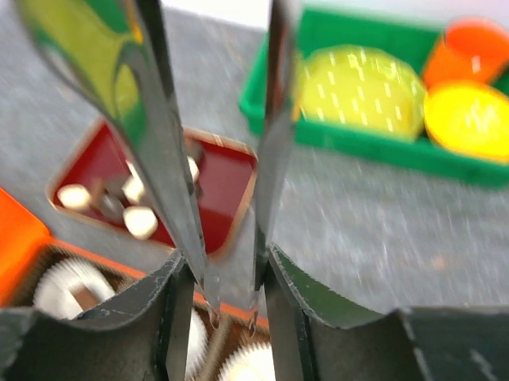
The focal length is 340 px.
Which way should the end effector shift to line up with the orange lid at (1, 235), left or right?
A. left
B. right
A. left
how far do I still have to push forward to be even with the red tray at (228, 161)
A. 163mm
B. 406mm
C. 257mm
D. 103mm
C. 257mm
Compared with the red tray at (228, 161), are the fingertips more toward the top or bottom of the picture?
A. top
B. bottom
B. bottom
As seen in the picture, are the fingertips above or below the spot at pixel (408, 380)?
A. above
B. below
A. above
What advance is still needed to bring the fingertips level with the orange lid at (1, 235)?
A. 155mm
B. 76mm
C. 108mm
A. 155mm
